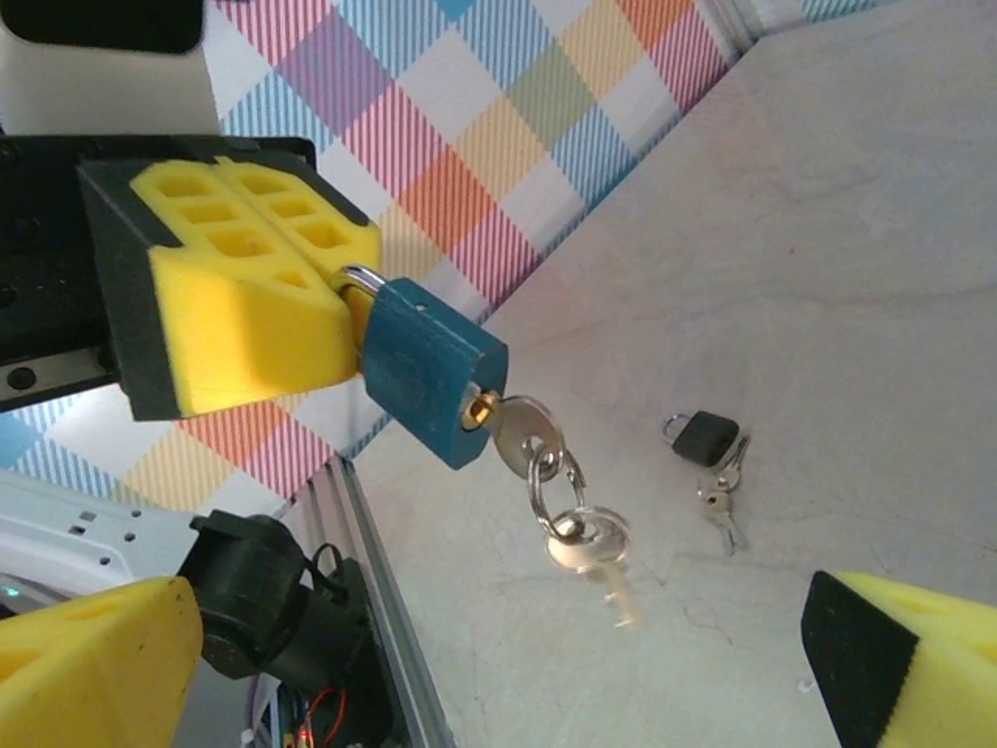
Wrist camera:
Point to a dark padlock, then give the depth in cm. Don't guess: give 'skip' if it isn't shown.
x=704, y=433, 37 cm
